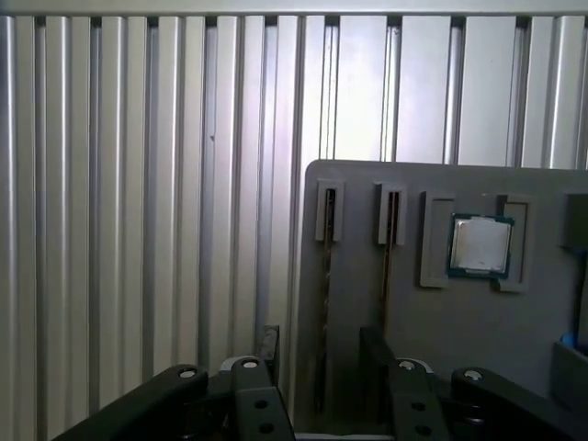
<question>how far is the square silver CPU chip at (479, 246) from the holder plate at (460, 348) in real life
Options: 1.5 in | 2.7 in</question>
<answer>2.7 in</answer>
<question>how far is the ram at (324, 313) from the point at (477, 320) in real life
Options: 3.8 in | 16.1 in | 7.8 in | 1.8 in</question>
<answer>3.8 in</answer>
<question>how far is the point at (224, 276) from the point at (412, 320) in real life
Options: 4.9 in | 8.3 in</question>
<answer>4.9 in</answer>
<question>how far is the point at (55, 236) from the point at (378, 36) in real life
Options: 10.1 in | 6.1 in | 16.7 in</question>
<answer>10.1 in</answer>
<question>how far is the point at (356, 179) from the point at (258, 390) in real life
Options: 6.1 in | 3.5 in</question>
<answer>6.1 in</answer>
